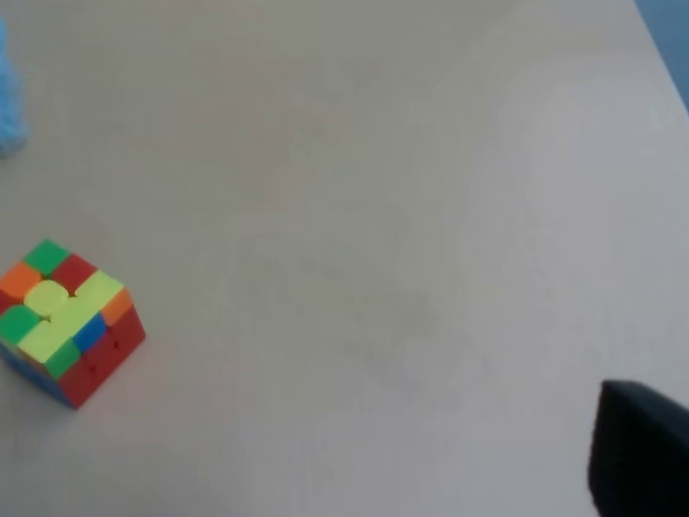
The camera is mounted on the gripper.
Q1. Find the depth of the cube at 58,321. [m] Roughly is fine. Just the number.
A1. 0.35

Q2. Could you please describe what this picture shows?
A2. A colorful puzzle cube sits on a pale, plain surface, with a fuzzy light blue item partly visible at the left edge and a dark shape in the lower right corner.

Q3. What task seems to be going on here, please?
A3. Possibly reaching for the puzzle cube

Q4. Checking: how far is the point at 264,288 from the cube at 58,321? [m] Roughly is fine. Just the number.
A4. 0.12

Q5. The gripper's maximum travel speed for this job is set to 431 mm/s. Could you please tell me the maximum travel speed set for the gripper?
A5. 431 mm/s

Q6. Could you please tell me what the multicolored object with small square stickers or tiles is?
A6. A Rubik's cube

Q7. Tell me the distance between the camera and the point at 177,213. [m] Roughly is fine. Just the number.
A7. 0.46

